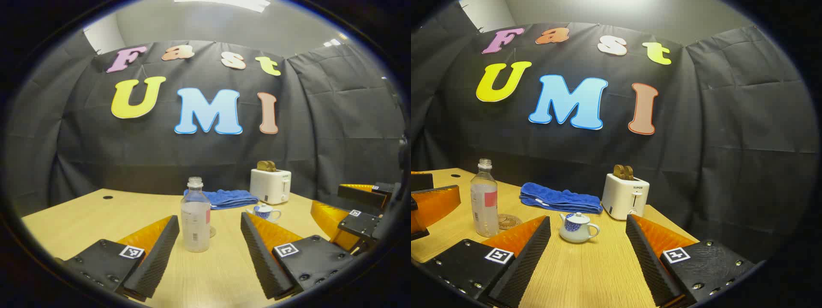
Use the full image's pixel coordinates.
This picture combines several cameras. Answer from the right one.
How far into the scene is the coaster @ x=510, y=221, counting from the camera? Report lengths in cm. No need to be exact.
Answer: 31 centimetres
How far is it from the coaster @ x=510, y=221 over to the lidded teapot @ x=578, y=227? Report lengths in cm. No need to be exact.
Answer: 19 centimetres
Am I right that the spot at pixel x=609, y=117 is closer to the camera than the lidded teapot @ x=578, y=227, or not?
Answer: no
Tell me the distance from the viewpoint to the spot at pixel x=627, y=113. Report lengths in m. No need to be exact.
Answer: 0.76 metres
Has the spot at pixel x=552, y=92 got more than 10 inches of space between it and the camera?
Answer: yes
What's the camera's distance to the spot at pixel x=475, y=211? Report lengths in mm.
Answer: 189 millimetres
